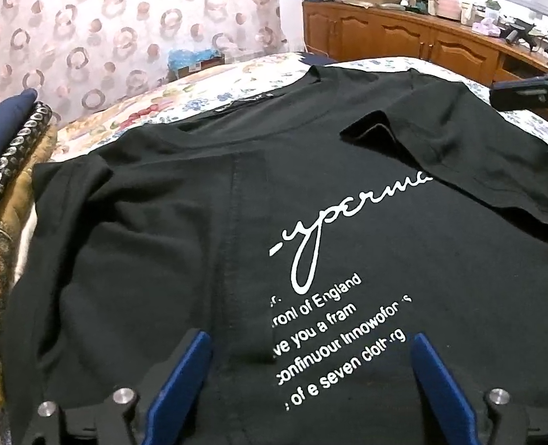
How far away does the spot at (493,171) sit from the point where this was shot, in cm? Digits only.
18.0
How far away does the black T-shirt seen at (365,232) sit from the point where this was shot, in cm? Digits only.
15.1
How far away does the spot at (196,200) sit from the point where this was shot, in cm? Digits only.
17.6
How far away does the spot at (514,278) sit from the point where this was shot, in cm? Digits only.
11.8
How far away does the spot at (181,250) sit from the point where this was shot, in cm? Digits only.
15.1
How far away does the spot at (312,364) sit from the point where this was shot, in cm? Digits only.
10.6
Is the camera more than 13 cm away from the spot at (164,440)? (yes/no)
no
What is the true 3D distance from the spot at (514,278) to the black T-shirt seen at (365,232), in cm? Digits only.
8.7
